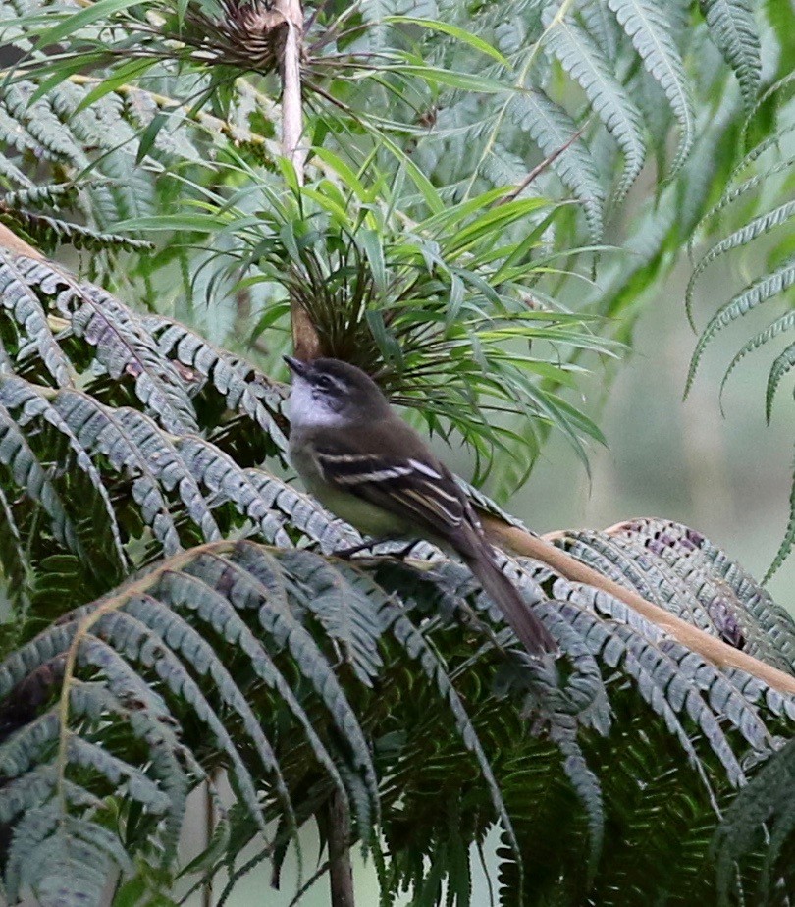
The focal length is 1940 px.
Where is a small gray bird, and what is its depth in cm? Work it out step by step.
Location: (391, 477)
Edges: (285, 356), (556, 648)
Size in pixels = √((556 − 285)² + (648 − 356)²) = 398 px
Real size ≈ 11.3 cm
Distance = focal length × real size / size in pixels = 1940 × 11.3 / 398 = 55.1 cm
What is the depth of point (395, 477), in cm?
55.3
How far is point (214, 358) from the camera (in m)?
0.541
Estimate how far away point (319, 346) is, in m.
0.549
